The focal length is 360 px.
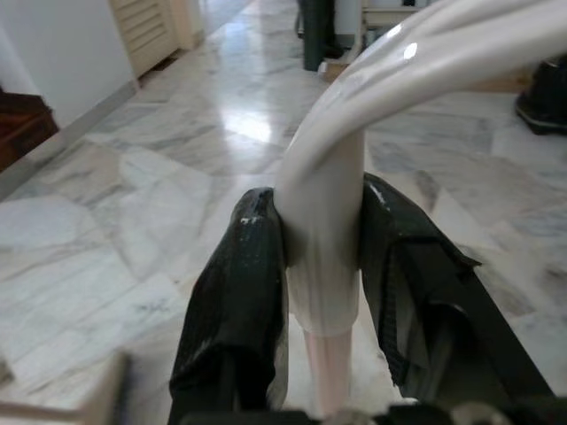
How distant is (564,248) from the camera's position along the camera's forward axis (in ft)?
3.287

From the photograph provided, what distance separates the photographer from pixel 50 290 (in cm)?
104.7

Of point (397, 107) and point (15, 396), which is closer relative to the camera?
point (397, 107)

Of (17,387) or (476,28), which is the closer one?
(476,28)

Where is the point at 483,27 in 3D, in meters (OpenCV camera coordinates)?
(0.037, -0.034, 0.067)

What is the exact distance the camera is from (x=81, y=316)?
97.3 cm

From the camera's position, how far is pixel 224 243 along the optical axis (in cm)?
6.9

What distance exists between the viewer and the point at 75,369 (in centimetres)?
87.1

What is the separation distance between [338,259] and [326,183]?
25mm

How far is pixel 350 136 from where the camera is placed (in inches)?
2.60

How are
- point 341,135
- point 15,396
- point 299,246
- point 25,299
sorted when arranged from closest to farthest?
point 341,135 → point 299,246 → point 15,396 → point 25,299

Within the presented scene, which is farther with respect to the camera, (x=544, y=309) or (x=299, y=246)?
(x=544, y=309)

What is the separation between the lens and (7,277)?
1.099 m

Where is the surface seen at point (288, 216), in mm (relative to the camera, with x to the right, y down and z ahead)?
(1, 2, 80)

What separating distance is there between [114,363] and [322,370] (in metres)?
0.832

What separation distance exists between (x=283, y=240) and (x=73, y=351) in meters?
1.037

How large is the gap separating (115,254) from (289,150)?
119.6 cm

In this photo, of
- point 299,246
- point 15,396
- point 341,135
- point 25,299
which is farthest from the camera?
point 25,299

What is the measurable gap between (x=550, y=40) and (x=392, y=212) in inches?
1.56

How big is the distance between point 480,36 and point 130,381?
3.196ft

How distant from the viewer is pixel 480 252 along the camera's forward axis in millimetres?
1017

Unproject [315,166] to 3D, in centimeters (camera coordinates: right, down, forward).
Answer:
(0.6, -0.8, 6.9)

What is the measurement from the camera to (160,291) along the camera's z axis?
1012 mm
